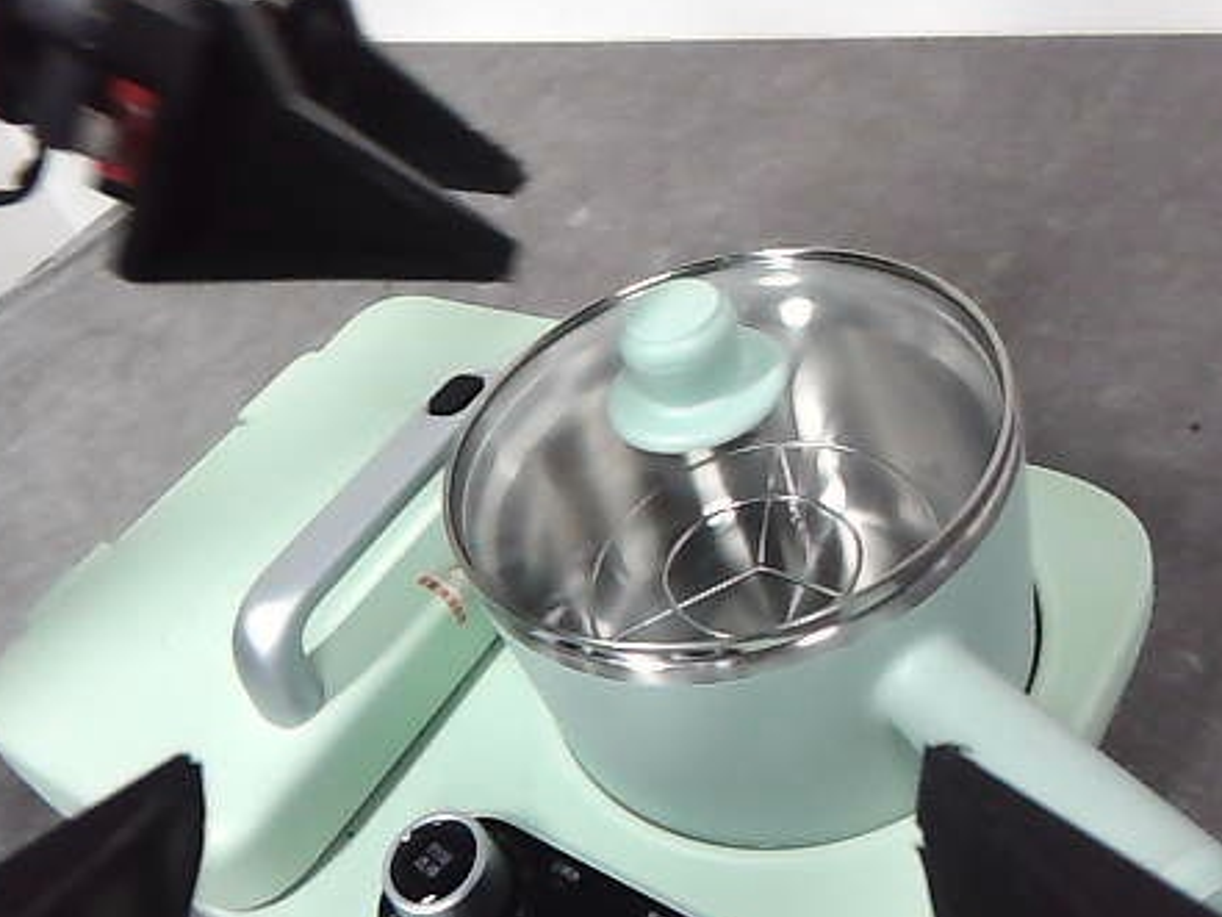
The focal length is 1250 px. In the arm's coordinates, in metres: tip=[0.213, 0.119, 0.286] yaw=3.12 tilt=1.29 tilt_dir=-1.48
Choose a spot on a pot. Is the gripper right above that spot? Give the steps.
Pot: pixel (746, 563)
Spot straight below the gripper: below the image
Offset right in the image ≈ 0.002 m
Offset up in the image ≈ 0.196 m
Image right, in the arm's axes = (cos(yaw), sin(yaw)) = (cos(3.12), sin(3.12)) = (-1.000, 0.022)
Image up, in the arm's axes = (-sin(yaw), cos(yaw)) = (-0.022, -1.000)
Move = offset right × image right + offset up × image up = 0.002 × (-1.000, 0.022) + 0.196 × (-0.022, -1.000) = (-0.006, -0.196) m
Goal = tip + move = (0.213, 0.119) + (-0.006, -0.196) = (0.207, -0.077) m
Distance to move = √((-0.006)² + (-0.196)²) = 0.196 m
Lined up (within 0.02 m)? 0.196 ≥ 0.02, so no
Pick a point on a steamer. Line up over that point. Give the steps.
Steamer: pixel (760, 666)
Spot straight below the gripper: below the image
Offset right in the image ≈ 0.004 m
Offset up in the image ≈ 0.127 m
Image right, in the arm's axes = (cos(yaw), sin(yaw)) = (cos(3.12), sin(3.12)) = (-1.000, 0.022)
Image up, in the arm's axes = (-sin(yaw), cos(yaw)) = (-0.022, -1.000)
Move = offset right × image right + offset up × image up = 0.004 × (-1.000, 0.022) + 0.127 × (-0.022, -1.000) = (-0.007, -0.127) m
Goal = tip + move = (0.213, 0.119) + (-0.007, -0.127) = (0.206, -0.008) m
Distance to move = √((-0.007)² + (-0.127)²) = 0.127 m
Lined up already (within 0.02 m)? 0.127 ≥ 0.02, so no
